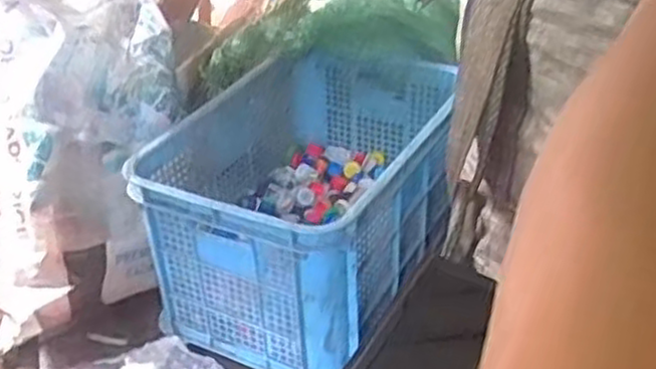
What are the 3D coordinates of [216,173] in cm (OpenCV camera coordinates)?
(-18.7, -1.8, 128.0)

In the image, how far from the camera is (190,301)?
1.151m

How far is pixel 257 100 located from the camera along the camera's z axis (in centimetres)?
136.5

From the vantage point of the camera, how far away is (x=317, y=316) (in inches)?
40.15

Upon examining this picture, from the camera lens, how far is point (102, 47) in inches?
47.18

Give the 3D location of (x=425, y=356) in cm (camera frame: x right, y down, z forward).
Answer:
(6.3, 11.1, 49.8)

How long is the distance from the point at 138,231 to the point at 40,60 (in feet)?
0.994

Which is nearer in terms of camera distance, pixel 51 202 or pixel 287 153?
pixel 51 202

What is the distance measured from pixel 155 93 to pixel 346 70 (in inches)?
13.64

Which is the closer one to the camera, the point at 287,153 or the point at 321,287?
the point at 321,287

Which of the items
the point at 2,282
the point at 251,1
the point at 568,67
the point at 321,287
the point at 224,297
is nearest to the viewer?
the point at 568,67

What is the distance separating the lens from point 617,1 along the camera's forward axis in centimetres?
64.8

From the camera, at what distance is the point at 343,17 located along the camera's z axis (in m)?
1.320

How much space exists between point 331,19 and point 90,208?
1.683ft

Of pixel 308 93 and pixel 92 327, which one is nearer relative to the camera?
pixel 92 327

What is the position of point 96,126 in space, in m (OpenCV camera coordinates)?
(-0.358, -0.090, 1.181)

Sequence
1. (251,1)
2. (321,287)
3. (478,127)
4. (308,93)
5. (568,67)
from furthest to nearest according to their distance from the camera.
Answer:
(251,1) > (308,93) > (321,287) > (478,127) > (568,67)

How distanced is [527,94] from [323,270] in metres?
0.350

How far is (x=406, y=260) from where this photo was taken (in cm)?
117.5

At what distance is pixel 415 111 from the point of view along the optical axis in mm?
1378

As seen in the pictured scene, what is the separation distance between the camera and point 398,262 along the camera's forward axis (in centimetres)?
113.7

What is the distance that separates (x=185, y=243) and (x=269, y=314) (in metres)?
0.156

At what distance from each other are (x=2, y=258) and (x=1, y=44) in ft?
1.131
